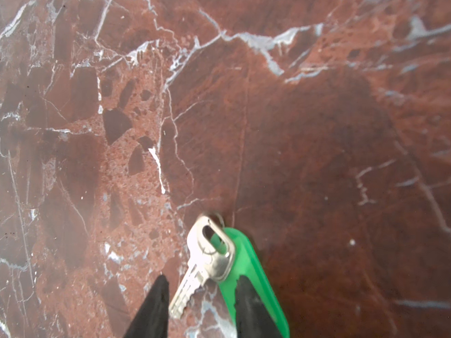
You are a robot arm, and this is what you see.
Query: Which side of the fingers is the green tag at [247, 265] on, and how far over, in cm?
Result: 2.1 cm right
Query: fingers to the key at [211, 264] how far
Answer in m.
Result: 0.013 m
